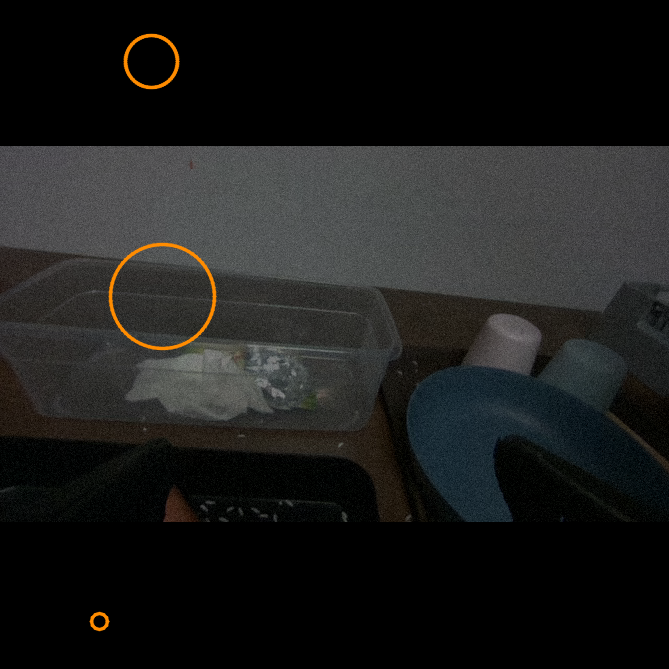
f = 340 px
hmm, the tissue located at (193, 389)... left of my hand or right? Left
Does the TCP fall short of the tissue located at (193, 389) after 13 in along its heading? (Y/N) N
